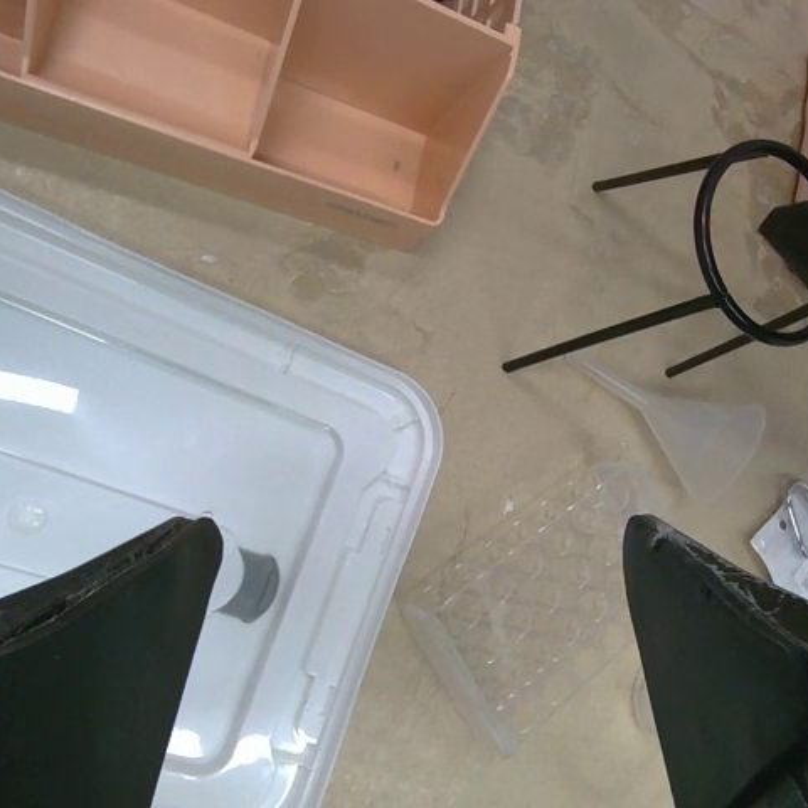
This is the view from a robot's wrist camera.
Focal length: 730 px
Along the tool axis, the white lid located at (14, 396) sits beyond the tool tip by 10.8 cm.
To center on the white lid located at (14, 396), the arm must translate left.
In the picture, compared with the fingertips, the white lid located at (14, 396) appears higher.
